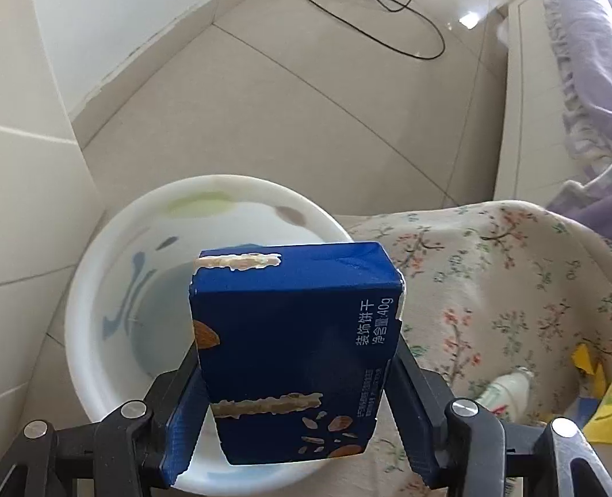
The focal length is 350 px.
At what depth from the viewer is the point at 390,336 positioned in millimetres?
91

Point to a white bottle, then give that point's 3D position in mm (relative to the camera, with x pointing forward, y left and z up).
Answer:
[508, 389], at (193, -134, -93)

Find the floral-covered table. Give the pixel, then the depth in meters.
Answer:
(485, 299), 0.222 meters

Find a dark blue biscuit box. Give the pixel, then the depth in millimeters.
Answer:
[295,351], 90 millimeters

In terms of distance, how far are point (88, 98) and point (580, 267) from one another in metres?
0.54

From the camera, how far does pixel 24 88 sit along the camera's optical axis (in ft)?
0.41

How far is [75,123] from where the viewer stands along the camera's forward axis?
335 mm

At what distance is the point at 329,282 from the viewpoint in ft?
0.28

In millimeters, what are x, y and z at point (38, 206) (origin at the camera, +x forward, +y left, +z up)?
(210, 201, 32)

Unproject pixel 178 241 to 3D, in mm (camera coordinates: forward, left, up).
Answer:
(226, 85, 5)

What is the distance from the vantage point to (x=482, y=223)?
0.24m

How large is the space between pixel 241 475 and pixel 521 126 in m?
0.78

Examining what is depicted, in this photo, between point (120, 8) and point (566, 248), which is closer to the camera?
point (566, 248)

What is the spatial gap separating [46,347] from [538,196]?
2.456ft

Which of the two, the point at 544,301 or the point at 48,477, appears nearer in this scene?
the point at 48,477

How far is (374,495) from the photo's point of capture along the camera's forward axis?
165 mm

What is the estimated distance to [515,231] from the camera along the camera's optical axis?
24.4 centimetres

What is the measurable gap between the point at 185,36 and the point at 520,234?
52.4cm

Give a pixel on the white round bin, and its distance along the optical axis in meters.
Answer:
[105,265], 0.161 meters

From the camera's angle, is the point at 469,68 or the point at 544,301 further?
the point at 469,68

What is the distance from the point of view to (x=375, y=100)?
2.014 ft
